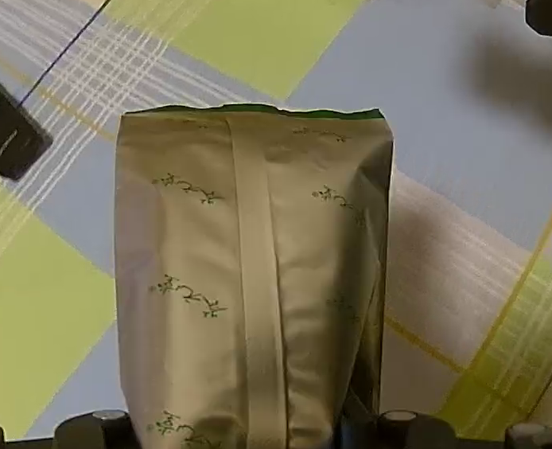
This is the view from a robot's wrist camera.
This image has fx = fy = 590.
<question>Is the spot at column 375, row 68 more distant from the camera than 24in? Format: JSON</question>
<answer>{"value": false}</answer>
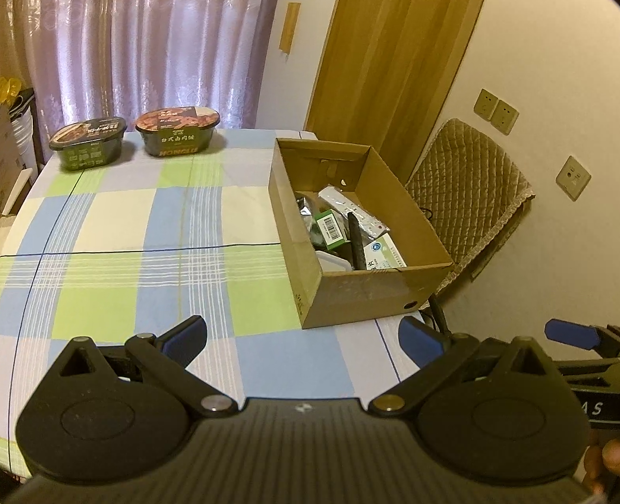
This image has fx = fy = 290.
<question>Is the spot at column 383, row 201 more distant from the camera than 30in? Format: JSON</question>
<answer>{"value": false}</answer>
